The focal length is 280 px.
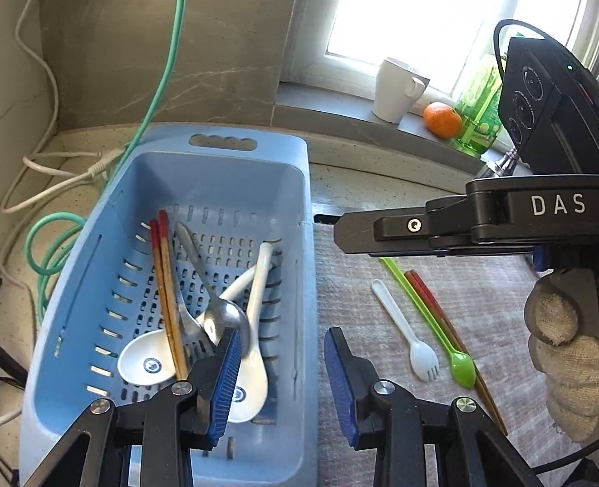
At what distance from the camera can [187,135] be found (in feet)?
0.887

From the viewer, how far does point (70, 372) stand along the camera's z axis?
131 mm

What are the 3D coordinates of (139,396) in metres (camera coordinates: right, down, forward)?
(-0.125, 0.119, 0.169)

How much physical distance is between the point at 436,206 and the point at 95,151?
0.459m

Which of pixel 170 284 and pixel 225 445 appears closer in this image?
pixel 225 445

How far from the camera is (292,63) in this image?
1.324ft

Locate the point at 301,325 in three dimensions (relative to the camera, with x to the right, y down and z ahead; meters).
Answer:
(0.001, 0.051, 0.170)

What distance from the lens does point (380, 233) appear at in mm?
109

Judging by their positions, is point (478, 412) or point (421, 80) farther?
point (421, 80)

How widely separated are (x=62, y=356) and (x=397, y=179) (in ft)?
1.664

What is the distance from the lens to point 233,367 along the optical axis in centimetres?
9.7

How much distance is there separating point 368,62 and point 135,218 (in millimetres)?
472

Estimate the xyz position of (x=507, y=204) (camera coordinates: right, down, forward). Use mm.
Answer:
(63, -13, 67)

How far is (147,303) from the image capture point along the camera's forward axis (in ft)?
0.720

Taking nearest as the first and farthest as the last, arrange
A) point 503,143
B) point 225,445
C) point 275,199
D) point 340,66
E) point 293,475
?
point 293,475 < point 225,445 < point 275,199 < point 340,66 < point 503,143

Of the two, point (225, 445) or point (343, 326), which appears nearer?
point (225, 445)

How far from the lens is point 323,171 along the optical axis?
1.380 feet

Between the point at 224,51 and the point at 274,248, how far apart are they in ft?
0.850

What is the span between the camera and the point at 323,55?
0.405 meters

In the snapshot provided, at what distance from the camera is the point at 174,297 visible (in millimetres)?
210

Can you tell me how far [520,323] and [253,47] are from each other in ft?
1.622

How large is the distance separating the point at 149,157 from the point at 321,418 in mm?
280

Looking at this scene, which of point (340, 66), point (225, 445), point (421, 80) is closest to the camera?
point (225, 445)
